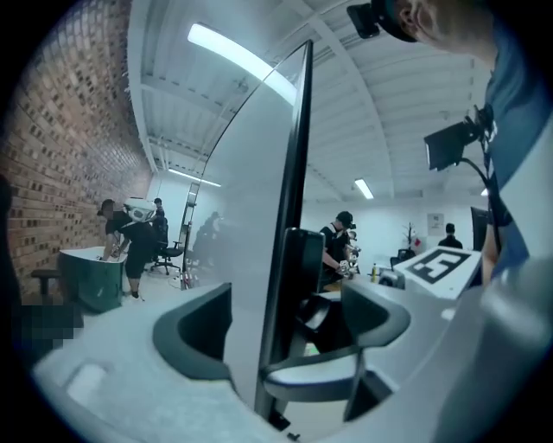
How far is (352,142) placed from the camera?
64.18 inches

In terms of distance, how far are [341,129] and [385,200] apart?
2.42 meters

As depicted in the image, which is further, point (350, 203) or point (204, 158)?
point (350, 203)

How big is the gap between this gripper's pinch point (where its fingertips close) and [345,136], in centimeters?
215.1

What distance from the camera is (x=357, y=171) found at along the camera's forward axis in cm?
234.2

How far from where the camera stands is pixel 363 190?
7.856 feet

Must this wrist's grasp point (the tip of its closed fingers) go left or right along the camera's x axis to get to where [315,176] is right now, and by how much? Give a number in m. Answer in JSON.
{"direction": "right", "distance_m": 0.798}

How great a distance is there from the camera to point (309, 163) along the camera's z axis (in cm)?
246.5

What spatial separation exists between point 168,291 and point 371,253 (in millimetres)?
4024

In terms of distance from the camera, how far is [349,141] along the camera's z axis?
1.64 metres

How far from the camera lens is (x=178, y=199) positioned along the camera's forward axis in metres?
2.89

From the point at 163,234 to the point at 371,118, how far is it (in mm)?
3604

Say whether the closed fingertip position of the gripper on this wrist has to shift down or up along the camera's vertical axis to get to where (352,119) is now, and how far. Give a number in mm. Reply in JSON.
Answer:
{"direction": "up", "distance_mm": 1310}

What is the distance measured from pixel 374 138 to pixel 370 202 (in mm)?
2119

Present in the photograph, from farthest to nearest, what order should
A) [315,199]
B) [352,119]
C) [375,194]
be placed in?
[315,199] → [375,194] → [352,119]

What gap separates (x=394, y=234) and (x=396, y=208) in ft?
2.15

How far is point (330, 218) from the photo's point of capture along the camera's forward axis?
144.67 inches

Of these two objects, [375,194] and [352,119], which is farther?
[375,194]

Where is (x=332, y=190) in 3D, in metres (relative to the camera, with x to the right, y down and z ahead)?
(1.403, -0.803, 3.281)

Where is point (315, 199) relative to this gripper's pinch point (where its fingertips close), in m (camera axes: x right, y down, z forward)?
(1.162, -0.746, 3.971)

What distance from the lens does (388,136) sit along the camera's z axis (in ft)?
4.25

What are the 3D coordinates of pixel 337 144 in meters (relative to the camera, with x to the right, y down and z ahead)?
(0.911, -1.212, 1.780)

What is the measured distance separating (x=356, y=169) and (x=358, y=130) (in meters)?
1.02

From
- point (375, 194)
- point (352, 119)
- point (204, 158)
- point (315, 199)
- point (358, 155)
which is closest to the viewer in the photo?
point (352, 119)

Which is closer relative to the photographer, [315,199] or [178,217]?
[178,217]

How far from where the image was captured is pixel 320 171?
106.52 inches

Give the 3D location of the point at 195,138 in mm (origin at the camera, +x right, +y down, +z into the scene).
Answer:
(-1573, -1541, 1956)
